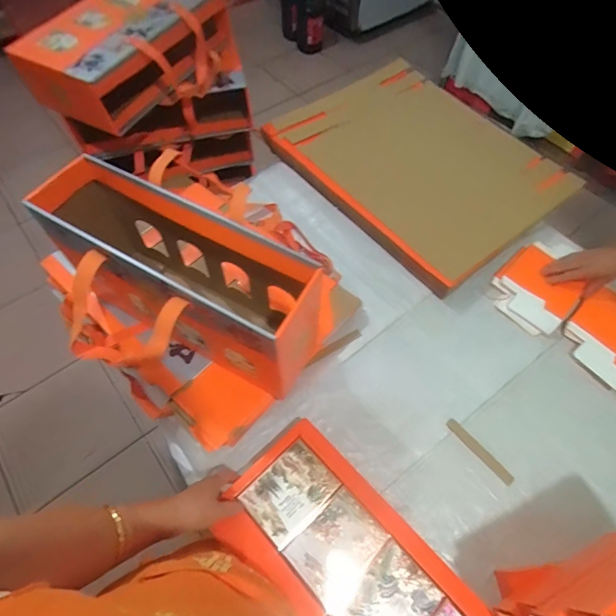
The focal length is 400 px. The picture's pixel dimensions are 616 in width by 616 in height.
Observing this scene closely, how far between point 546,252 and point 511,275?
10.2cm

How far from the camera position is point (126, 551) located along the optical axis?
43.7 cm

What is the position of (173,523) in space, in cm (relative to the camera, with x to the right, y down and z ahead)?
(-16.1, 25.7, 47.3)

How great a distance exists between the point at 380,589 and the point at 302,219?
2.325ft

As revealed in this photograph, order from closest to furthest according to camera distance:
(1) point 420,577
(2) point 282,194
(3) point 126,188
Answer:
(1) point 420,577
(3) point 126,188
(2) point 282,194

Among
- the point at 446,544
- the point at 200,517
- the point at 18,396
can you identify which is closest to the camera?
the point at 200,517

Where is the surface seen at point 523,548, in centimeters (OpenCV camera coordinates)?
(33.4, 37.2, 61.3)

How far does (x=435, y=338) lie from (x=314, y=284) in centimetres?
38.1

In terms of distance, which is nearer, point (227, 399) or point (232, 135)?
point (227, 399)

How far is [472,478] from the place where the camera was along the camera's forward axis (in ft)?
2.15

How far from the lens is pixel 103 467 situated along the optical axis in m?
1.29

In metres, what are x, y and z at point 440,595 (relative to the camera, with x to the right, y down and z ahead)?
(0.181, 0.392, 0.541)

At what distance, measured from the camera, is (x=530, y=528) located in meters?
0.62

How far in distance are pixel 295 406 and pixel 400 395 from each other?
195 millimetres

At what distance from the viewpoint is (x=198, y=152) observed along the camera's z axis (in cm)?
108.9

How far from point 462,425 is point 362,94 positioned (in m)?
0.90

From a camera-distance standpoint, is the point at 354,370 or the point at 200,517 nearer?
the point at 200,517

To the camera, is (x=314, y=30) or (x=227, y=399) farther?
(x=314, y=30)

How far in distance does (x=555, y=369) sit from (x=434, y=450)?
0.29 meters

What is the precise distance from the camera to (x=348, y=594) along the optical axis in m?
0.54

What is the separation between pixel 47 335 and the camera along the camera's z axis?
185.0 cm

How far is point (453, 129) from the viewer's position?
1.05m

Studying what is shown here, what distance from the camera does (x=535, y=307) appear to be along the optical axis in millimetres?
804
